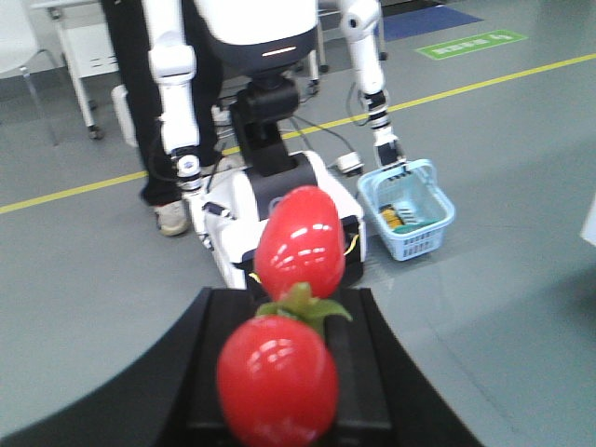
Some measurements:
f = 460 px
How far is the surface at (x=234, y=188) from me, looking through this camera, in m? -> 1.37 meters.
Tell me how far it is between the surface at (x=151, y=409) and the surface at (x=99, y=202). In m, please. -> 2.24 meters.
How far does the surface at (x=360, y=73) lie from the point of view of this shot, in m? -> 1.33 meters.
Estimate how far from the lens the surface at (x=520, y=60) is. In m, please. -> 2.98 meters.
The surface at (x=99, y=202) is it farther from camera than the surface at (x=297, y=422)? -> Yes.
